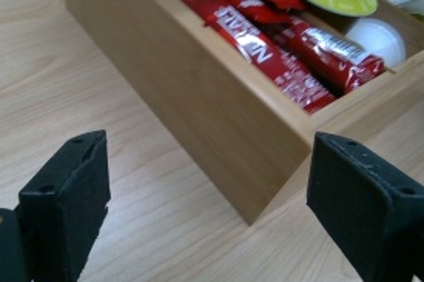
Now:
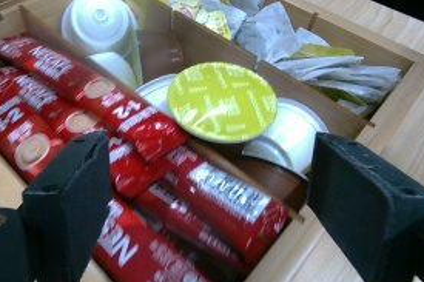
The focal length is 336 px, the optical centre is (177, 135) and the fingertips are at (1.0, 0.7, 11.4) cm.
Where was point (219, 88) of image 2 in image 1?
out of view
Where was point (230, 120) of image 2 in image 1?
[341, 1]
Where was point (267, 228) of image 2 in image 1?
[366, 71]
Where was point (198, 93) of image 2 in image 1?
out of view
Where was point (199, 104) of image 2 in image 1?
out of view
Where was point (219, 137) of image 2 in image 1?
[333, 9]
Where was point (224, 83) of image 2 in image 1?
out of view
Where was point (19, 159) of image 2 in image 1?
out of view
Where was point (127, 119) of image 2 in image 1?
out of view
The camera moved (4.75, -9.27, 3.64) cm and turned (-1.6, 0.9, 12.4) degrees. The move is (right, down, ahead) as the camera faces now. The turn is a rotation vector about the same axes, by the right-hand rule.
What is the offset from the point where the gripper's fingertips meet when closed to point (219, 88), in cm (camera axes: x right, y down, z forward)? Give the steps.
Match in image 1: out of view, so can't triangulate
Depth by eye ~ 16.3 cm
Right of the camera = (x - centre x) * depth / focal length = (219 - 177) * 16.3 / 336 = 2.0 cm
Down from the camera = (y - centre y) * depth / focal length = (88 - 135) * 16.3 / 336 = -2.3 cm
Offset = (right, down, depth) - fingertips = (2.0, -2.3, 16.3) - (1.0, 0.7, 11.4) = (1.0, -3.0, 4.9) cm
Between the fingers? no
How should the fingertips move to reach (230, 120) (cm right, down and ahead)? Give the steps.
Match in image 1: (341, 1)
Lens distortion: small
Without the rotation = (341, 1) rotated by (1.6, -0.9, -12.4) degrees = (303, -41)
Parallax in y = -41 - 120 = -161 px
Pixels from centre = -41 - 135 = -176 px
Depth = (focal length * move down - pixels from centre * move ahead) / parallax = (336 * (-9.27) - (-176) * 3.64) / (-161) = (-3114.72 - (-640.64)) / (-161) = -2474.08 / (-161) = 15.4 cm
Right of the camera = (x - centre x) * depth / focal length = (230 - 177) * 15.4 / 336 = 2.4 cm
Down from the camera = (y - centre y) * depth / focal length = (120 - 135) * 15.4 / 336 = -0.7 cm
Offset = (right, down, depth) - fingertips = (2.4, -0.7, 15.4) - (1.0, 0.7, 11.4) = (1.4, -1.4, 4.0) cm
Between the fingers? no
